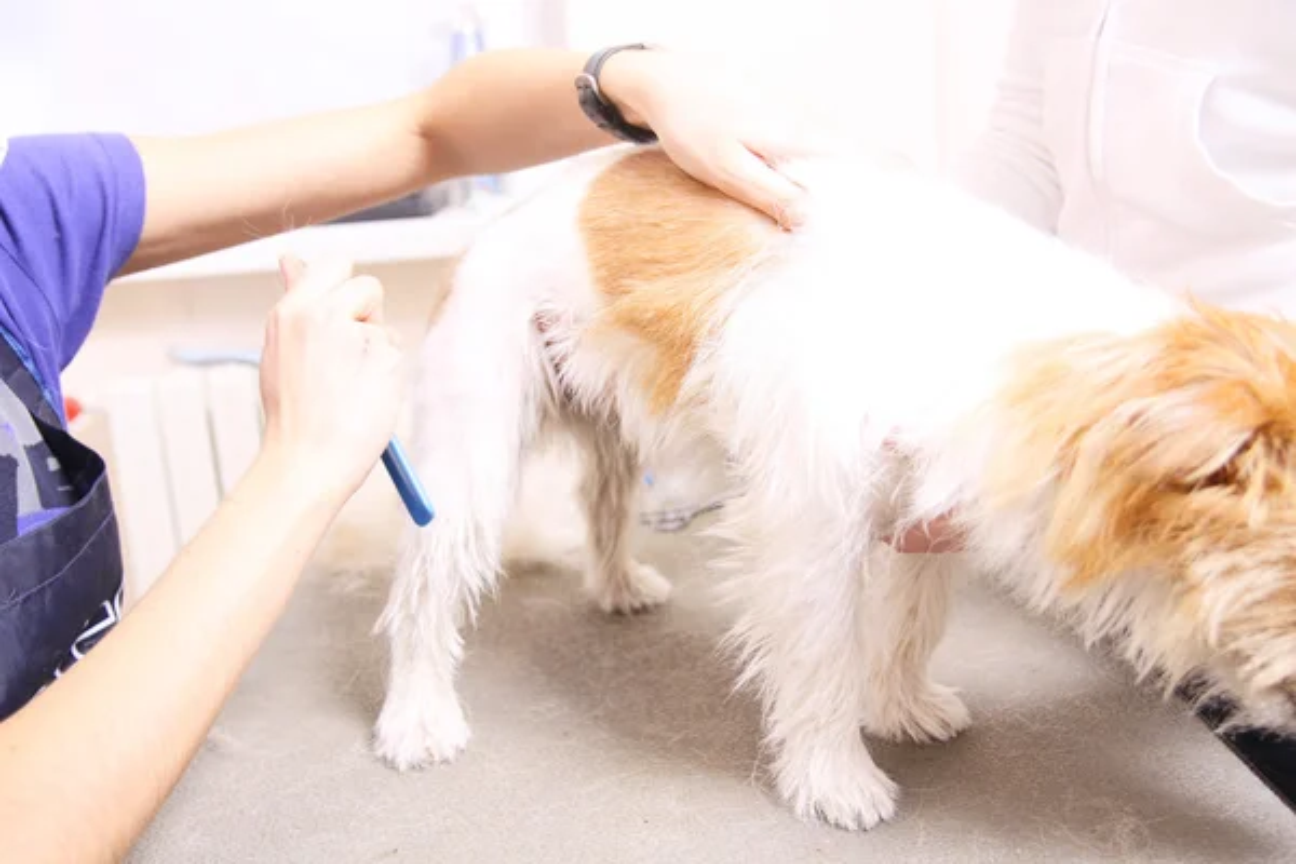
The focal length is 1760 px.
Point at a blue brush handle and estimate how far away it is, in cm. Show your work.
Pixel: (389, 454)
Edges: (173, 351), (430, 500)
Span in pixels = √((430 − 173)² + (500 − 351)²) = 297 px
Physical span ≈ 15.3 cm
Depth = focal length × physical span / span in pixels = 1760 × 15.3 / 297 = 90.7 cm
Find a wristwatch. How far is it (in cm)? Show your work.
Pixel: (605, 106)
Edges: (592, 55), (629, 141)
Span in pixels = √((629 − 592)² + (141 − 55)²) = 94 px
Physical span ≈ 5.3 cm
Depth = focal length × physical span / span in pixels = 1760 × 5.3 / 94 = 99.2 cm
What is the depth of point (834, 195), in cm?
93.5
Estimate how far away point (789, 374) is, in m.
0.877
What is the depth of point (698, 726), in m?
1.004
